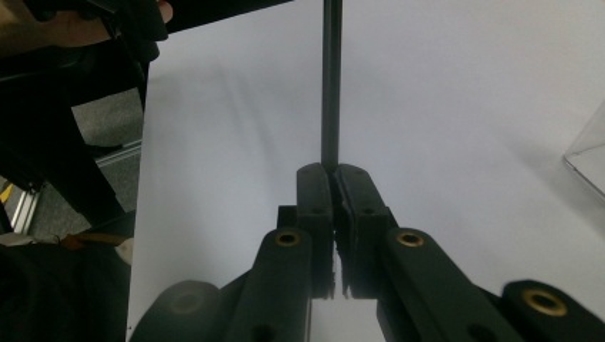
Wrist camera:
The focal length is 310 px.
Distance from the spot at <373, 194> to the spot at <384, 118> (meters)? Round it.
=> 0.20
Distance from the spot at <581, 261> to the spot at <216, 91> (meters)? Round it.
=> 0.33
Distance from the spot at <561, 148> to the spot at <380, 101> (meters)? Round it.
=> 0.14
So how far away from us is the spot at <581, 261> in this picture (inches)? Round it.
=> 7
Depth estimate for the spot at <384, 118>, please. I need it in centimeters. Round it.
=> 27
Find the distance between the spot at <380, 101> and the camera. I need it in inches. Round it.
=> 11
